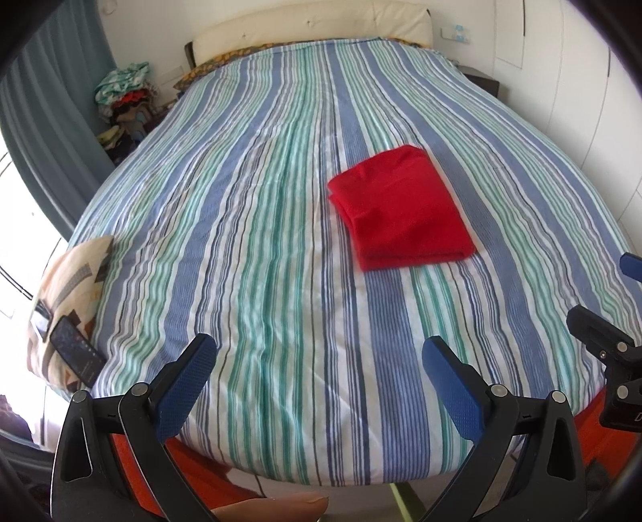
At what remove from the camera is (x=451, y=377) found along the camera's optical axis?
0.249 ft

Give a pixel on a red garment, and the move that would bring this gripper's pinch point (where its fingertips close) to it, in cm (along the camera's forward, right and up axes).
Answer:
[401,210], offset (22.8, 12.8, 12.0)

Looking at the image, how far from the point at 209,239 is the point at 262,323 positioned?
0.203 metres

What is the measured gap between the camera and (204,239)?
0.426 metres

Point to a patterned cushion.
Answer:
(68, 296)

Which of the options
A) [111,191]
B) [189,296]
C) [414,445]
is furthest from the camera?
[111,191]

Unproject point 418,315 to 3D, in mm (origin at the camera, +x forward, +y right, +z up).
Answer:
(297, 129, -63)

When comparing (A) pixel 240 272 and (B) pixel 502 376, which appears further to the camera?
(A) pixel 240 272

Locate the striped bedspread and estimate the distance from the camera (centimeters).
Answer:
(261, 241), 40.1 centimeters

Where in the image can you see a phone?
[76, 353]

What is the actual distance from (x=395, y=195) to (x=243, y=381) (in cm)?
35.3

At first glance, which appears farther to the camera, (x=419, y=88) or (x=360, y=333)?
(x=419, y=88)

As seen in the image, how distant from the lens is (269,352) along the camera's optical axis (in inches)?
11.69

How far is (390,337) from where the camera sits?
288 millimetres

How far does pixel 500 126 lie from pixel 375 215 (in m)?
0.673

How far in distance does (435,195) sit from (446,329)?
21.2cm

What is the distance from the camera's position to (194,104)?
105.0 centimetres

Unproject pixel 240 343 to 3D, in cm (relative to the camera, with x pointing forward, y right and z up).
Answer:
(31.0, -10.3, -10.2)

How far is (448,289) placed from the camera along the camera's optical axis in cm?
30.5

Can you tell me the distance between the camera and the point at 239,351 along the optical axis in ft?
0.992

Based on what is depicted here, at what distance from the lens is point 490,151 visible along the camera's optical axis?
48.4 cm
